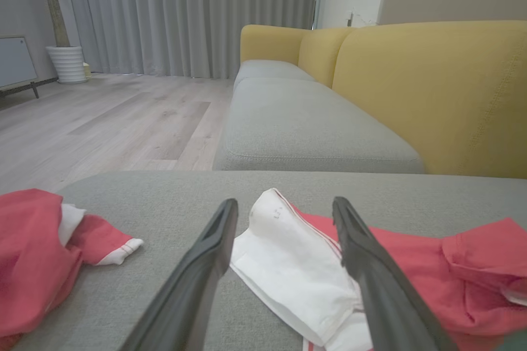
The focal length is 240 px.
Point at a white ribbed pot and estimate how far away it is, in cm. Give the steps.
Position in the image: (69, 63)
Edge pixels: (54, 66), (83, 61)
Apparent size = √((83 − 54)² + (66 − 61)²) = 29 px
True size ≈ 29.3 cm
Distance = focal length × true size ÷ apparent size = 240 × 29.3 ÷ 29 = 242.5 cm
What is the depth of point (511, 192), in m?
0.42
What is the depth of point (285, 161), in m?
0.57
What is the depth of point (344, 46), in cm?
134.0
